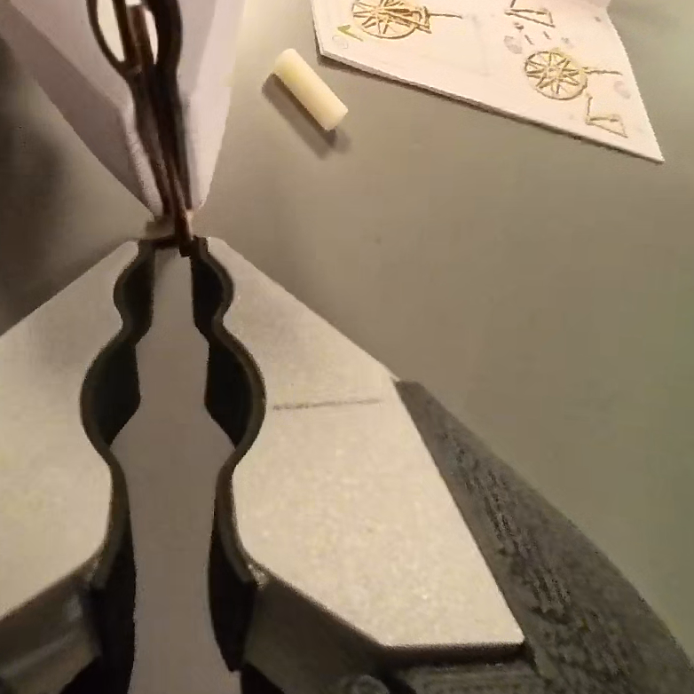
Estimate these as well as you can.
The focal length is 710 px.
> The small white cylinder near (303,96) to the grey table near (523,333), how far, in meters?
The small white cylinder near (303,96) and the grey table near (523,333) sit about 0.101 metres from each other.
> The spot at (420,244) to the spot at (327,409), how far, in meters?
The spot at (420,244) and the spot at (327,409) sit about 0.147 metres from each other.
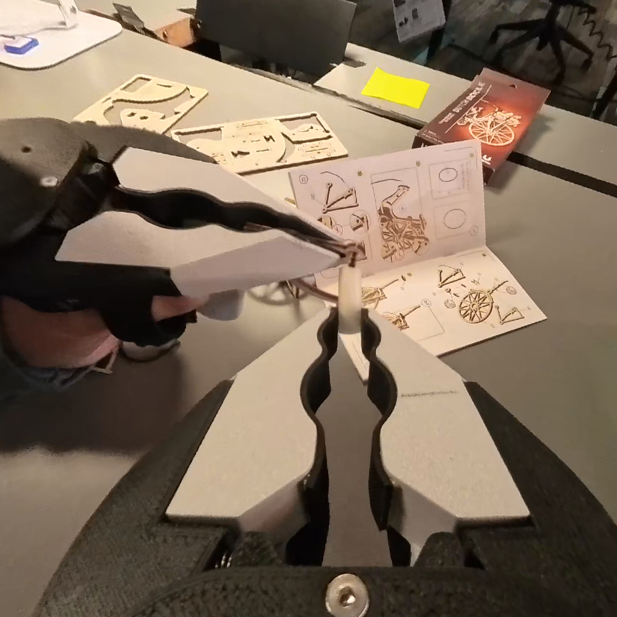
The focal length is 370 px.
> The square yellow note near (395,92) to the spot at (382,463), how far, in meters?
The square yellow note near (395,92) and the spot at (382,463) sit about 0.546 metres from each other.
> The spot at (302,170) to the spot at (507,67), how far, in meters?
The spot at (302,170) and the spot at (507,67) sit about 2.725 metres from each other.
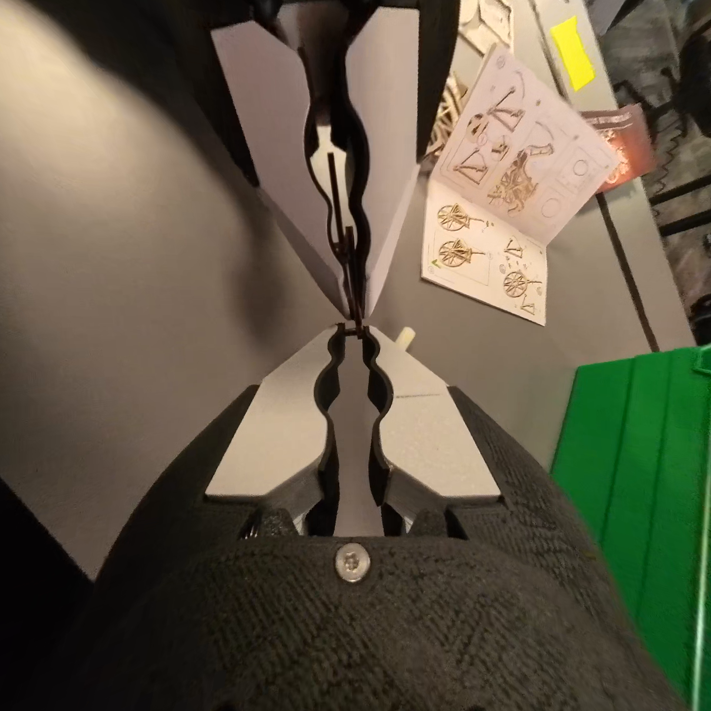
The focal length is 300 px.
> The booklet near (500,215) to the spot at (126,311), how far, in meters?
The booklet near (500,215) and the spot at (126,311) sit about 0.302 metres from each other.
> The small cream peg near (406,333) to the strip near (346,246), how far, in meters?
The small cream peg near (406,333) and the strip near (346,246) sit about 0.094 metres from each other.
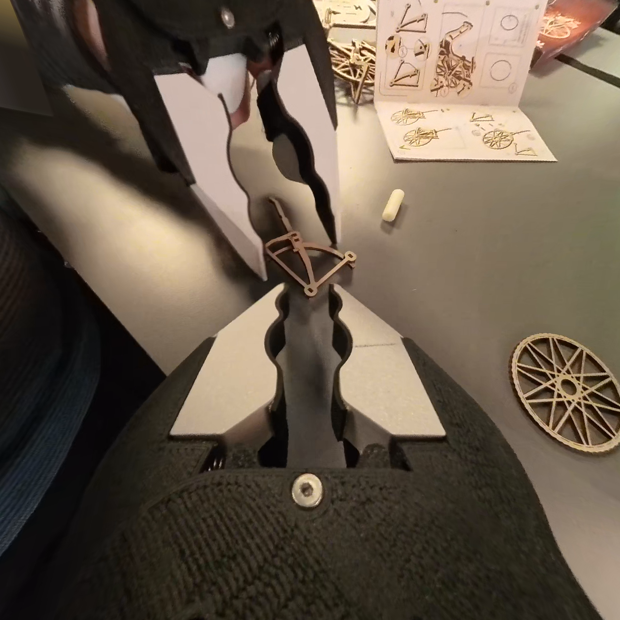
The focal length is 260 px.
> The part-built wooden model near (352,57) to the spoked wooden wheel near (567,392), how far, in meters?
The part-built wooden model near (352,57) and the spoked wooden wheel near (567,392) sit about 0.338 metres from each other.
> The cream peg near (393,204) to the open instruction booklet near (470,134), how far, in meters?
The cream peg near (393,204) and the open instruction booklet near (470,134) sit about 0.143 metres from each other.
